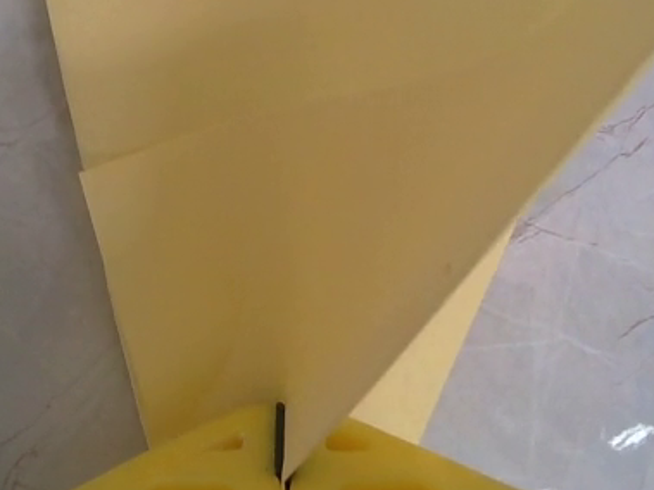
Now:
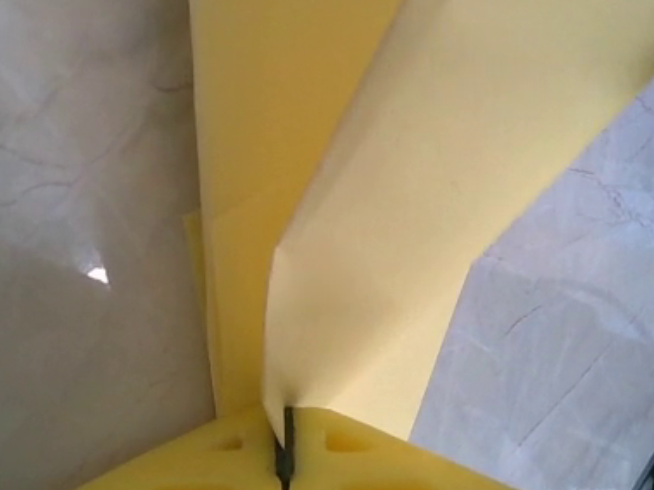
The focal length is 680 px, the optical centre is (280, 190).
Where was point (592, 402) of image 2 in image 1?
out of view
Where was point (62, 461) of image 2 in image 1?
[28, 398]
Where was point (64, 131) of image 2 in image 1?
[0, 99]
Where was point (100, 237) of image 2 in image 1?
[47, 193]
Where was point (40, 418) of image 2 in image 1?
[0, 354]
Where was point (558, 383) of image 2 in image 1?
out of view
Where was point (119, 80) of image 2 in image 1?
[51, 54]
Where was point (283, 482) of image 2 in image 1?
on the gripper
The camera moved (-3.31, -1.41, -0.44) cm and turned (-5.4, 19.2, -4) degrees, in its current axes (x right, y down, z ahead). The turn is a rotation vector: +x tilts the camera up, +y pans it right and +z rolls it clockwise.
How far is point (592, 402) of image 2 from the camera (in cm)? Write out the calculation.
Match in image 1: out of view, so can't triangulate
Depth by eye ≈ 21.4 cm
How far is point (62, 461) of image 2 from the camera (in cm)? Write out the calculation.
Match in image 1: (28, 398)
Lens distortion: small
With the camera's turn undone = (28, 398) rotated by (5.4, -19.2, 4) degrees = (-285, 336)
Shift in x = -285 − 62 = -347 px
Pixels from centre = -285 − 280 = -565 px
Depth = (focal length × move right − pixels from centre × move ahead) / shift = (680 × (-3.31) − (-565) × (-0.44)) / (-347) = (-2250.8 − 248.6) / (-347) = -2499.4 / (-347) = 7.2 cm
